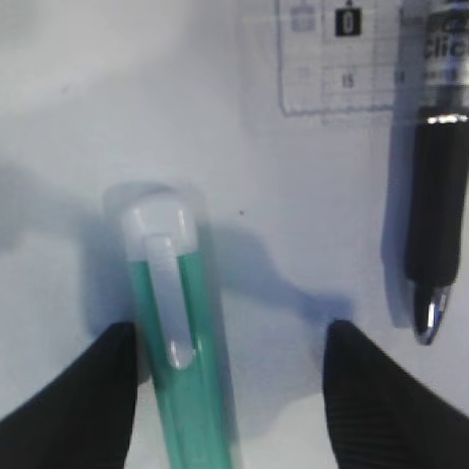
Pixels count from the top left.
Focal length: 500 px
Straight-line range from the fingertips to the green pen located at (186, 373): 1.2 centimetres.
